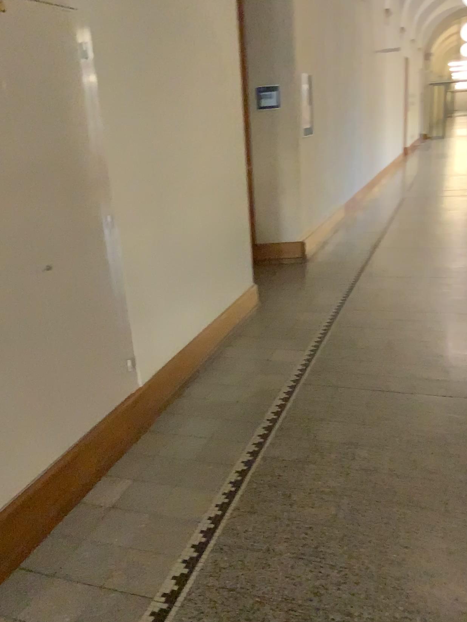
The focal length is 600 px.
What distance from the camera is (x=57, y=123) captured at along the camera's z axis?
7.62ft

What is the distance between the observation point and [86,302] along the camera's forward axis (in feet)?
8.42

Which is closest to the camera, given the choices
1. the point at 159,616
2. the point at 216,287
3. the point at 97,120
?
the point at 159,616

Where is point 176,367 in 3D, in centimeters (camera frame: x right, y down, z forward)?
(-32, 32, 338)

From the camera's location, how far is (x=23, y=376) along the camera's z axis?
87.0 inches

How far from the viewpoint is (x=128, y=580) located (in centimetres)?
205

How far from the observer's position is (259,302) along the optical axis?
4.93m

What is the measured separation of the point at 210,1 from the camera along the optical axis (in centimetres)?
364

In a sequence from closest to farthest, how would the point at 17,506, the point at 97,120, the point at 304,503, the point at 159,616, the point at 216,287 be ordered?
the point at 159,616, the point at 17,506, the point at 304,503, the point at 97,120, the point at 216,287

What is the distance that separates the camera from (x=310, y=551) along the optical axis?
7.00 ft

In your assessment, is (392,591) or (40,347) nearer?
(392,591)

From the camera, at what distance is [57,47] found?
2289mm

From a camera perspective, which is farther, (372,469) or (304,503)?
(372,469)

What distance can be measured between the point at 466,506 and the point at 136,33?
252 centimetres

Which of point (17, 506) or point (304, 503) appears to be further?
point (304, 503)

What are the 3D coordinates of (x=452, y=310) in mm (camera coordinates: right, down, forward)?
(1624, -2, 4450)

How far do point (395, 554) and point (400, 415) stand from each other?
1036 millimetres

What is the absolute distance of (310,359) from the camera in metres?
3.79

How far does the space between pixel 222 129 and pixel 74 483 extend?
8.05 ft

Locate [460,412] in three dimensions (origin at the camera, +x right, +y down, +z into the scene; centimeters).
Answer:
(115, 51, 302)

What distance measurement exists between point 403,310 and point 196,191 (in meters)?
1.90

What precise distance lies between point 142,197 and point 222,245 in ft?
3.62

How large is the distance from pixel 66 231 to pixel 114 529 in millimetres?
1182
